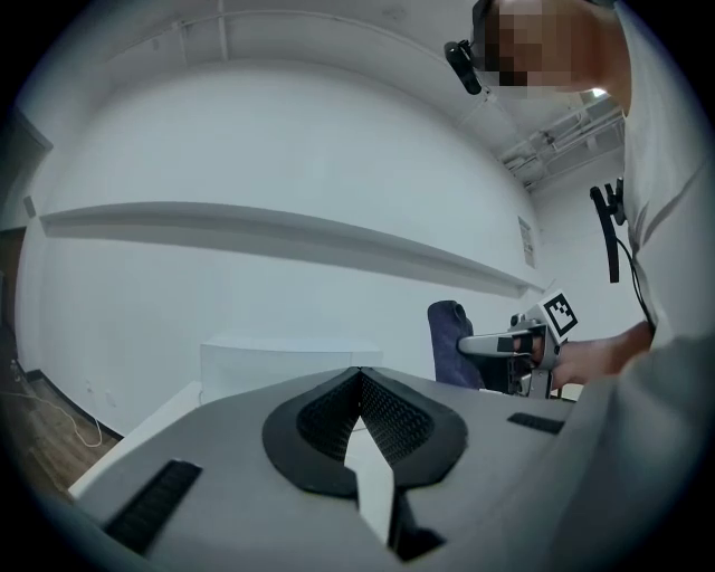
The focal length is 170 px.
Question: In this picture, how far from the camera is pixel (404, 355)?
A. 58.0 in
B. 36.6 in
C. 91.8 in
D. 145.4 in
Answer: B.

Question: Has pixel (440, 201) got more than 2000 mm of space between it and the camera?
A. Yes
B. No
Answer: B.

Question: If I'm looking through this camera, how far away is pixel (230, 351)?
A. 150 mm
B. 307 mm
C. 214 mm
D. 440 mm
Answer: B.

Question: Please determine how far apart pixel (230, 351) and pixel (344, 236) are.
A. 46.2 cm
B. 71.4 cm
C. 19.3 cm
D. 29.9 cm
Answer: B.

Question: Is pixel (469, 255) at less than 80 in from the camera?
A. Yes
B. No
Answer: A.

